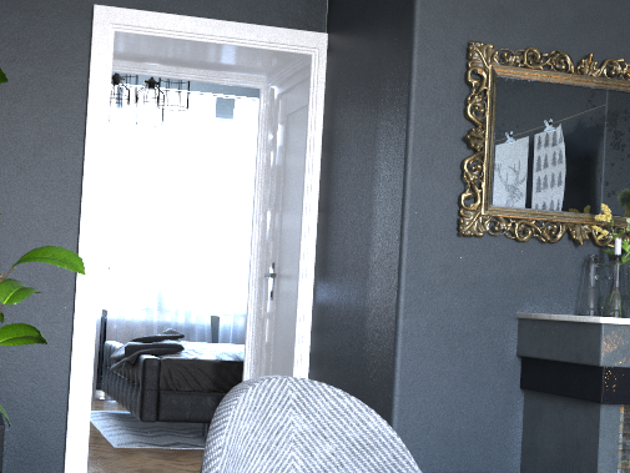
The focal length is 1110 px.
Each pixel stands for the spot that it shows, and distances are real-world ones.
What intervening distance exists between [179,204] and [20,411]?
495 centimetres

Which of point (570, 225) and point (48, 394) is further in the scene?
point (48, 394)

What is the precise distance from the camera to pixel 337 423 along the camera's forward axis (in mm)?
2166

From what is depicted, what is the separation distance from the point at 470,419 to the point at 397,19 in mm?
1641

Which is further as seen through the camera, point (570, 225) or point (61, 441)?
point (61, 441)

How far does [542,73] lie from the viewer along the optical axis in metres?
4.50

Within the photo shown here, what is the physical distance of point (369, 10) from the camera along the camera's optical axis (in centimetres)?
488

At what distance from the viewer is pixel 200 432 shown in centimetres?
775

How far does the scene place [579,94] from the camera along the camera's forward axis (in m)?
4.57

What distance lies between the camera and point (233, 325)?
9.89 meters

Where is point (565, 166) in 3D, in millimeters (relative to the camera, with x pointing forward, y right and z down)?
(4533, 1008, -280)

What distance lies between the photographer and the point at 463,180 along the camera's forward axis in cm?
442

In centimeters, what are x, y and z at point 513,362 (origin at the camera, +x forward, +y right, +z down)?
(445, 79, 50)

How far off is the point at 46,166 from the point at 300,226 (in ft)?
4.55

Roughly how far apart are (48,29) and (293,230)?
1.65m

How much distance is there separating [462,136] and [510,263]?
54 cm

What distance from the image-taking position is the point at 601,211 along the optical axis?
4.58 metres

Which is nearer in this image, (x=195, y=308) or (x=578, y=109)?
(x=578, y=109)

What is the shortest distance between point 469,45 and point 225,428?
280 centimetres

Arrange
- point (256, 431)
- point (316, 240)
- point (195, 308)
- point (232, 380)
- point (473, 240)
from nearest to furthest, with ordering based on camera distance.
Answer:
point (256, 431), point (473, 240), point (316, 240), point (232, 380), point (195, 308)

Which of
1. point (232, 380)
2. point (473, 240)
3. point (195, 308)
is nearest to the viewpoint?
point (473, 240)

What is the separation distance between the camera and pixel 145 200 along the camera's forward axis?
970 cm

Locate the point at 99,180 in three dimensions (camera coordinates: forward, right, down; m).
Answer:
(5.07, -1.00, -0.26)
